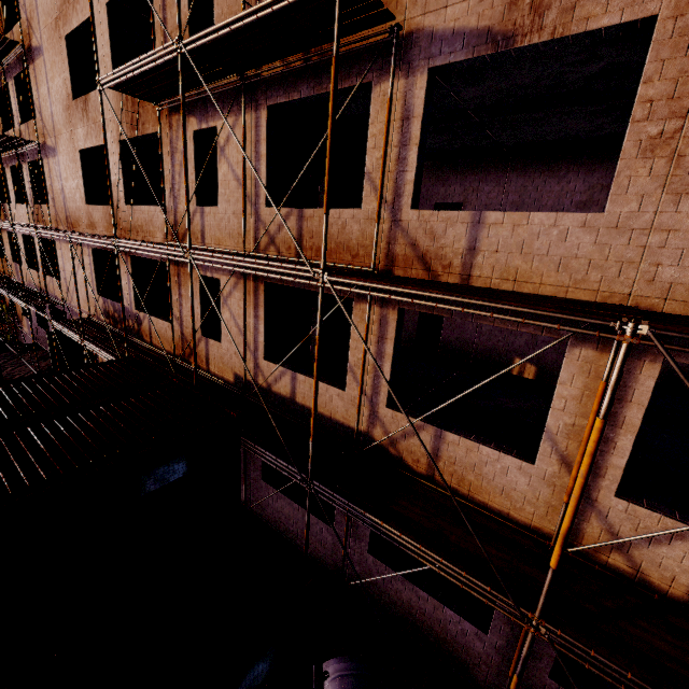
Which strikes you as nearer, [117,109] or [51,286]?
[117,109]

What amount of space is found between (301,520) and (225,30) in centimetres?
1125

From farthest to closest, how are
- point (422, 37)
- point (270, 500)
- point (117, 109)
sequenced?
point (117, 109)
point (270, 500)
point (422, 37)

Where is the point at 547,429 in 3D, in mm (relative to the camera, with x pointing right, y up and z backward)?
(3290, -1370, -5586)

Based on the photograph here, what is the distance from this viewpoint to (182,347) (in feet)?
40.5

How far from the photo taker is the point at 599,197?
35.6ft

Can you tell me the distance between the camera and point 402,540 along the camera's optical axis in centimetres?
559

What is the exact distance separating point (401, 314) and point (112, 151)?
521 inches

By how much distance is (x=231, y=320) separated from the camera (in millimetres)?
10250

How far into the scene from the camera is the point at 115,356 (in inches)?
480

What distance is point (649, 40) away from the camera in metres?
5.30

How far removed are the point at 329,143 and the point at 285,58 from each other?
4.08 meters

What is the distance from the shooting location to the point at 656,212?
4.37m

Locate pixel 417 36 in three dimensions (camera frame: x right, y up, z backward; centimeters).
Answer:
(120, 511, -570)

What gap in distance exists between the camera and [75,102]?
14.0 m

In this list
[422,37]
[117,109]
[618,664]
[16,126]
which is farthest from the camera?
[16,126]

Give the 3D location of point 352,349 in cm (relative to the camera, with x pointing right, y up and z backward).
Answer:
(18, -11, -771)

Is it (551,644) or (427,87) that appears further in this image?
(427,87)

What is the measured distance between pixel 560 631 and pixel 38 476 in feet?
24.6

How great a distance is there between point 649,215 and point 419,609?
28.8ft

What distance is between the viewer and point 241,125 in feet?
28.0

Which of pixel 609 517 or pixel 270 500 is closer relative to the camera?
pixel 609 517

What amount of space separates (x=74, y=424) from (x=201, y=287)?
572 cm
